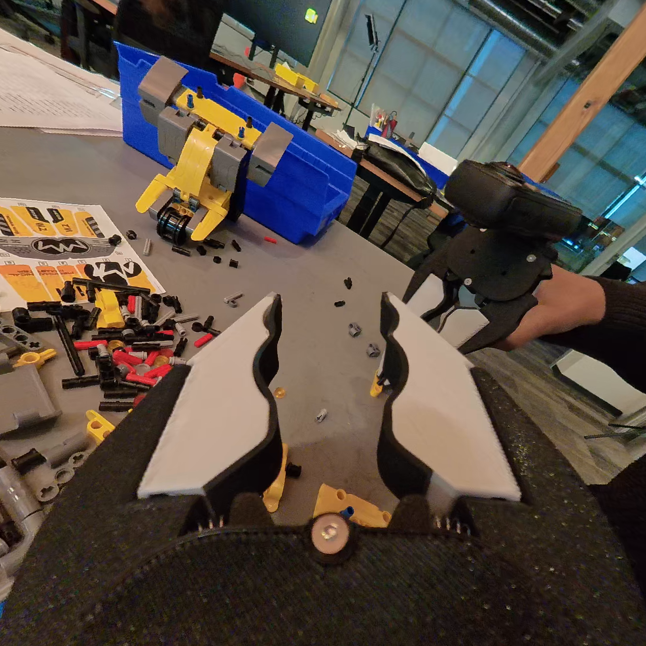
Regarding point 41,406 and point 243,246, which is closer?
point 41,406

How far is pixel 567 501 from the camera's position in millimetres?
58

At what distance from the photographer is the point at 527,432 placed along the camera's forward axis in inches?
2.81

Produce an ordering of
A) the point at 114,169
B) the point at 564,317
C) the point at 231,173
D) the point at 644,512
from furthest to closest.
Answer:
the point at 114,169, the point at 231,173, the point at 564,317, the point at 644,512

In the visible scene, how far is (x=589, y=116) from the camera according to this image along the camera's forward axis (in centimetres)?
205.2

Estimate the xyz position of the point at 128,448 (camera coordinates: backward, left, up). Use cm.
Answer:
(-7.1, 4.2, -2.7)

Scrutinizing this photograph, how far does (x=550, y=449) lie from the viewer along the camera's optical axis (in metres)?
0.067

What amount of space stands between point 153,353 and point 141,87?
9.20 inches

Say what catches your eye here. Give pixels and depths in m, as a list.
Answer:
- yellow-grey part-built model [206, 174]: 0.308 m
- blue bin [284, 182]: 0.402 m
- grey table [317, 281]: 0.399 m
- sticker sheet [38, 240]: 0.246 m

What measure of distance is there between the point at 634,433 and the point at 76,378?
334.6cm

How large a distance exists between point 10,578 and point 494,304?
28.6cm

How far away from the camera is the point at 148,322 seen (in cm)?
23.2

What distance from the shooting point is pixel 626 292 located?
25.4 cm

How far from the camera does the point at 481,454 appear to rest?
0.220 ft

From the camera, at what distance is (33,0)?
3.193 metres

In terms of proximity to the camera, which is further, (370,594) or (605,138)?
(605,138)

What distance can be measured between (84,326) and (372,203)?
64.86 inches

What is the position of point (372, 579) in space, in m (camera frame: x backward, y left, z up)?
(-0.045, -0.007, -0.038)
